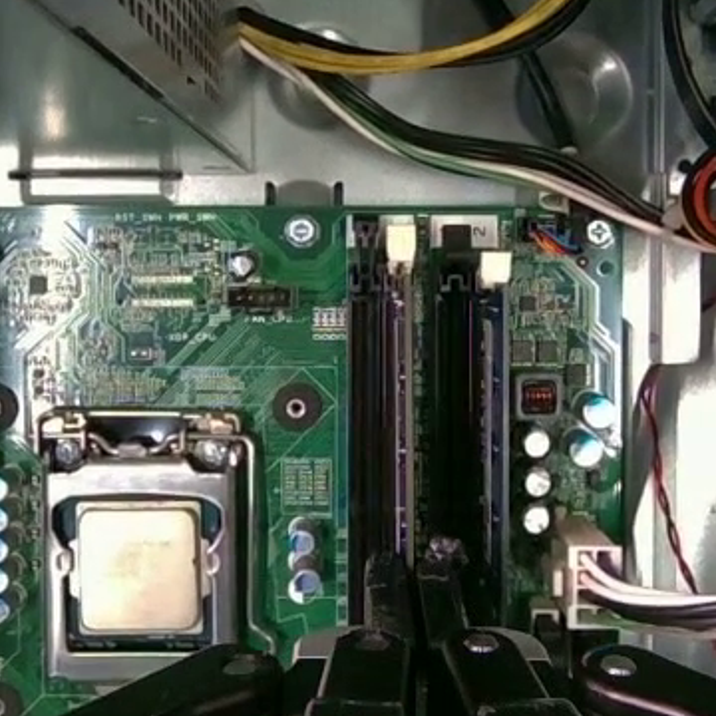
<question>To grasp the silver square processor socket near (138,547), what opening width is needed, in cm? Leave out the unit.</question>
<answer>3.1</answer>
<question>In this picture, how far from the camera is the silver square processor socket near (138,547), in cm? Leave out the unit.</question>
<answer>18.9</answer>
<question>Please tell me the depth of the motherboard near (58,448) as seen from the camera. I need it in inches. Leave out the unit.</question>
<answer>7.5</answer>
